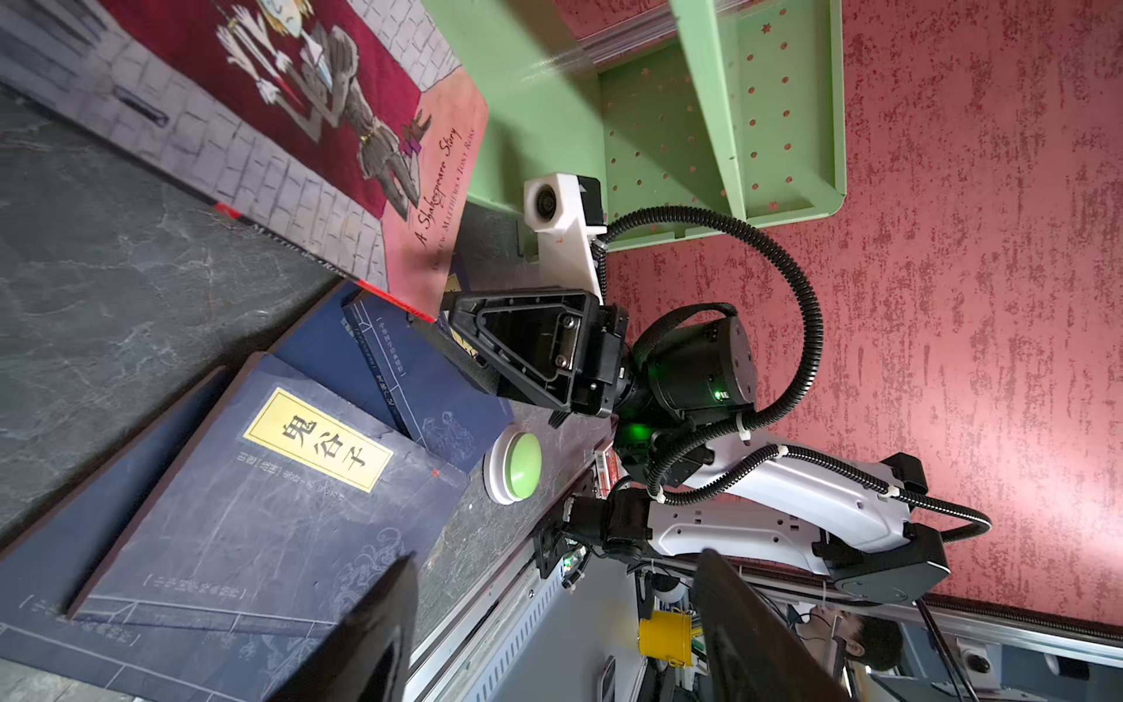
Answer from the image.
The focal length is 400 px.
Next: overall length of the yellow label at [294, 430].
[A] 9 centimeters
[B] 5 centimeters
A

How far into the scene is the yellow label at [294, 430], counting from the camera?
[A] 9 centimeters
[B] 15 centimeters
[C] 24 centimeters
[D] 5 centimeters
C

Distance from the book at [310, 110] to the yellow label at [294, 430]?
[A] 17 centimeters
[B] 10 centimeters
[C] 6 centimeters
A

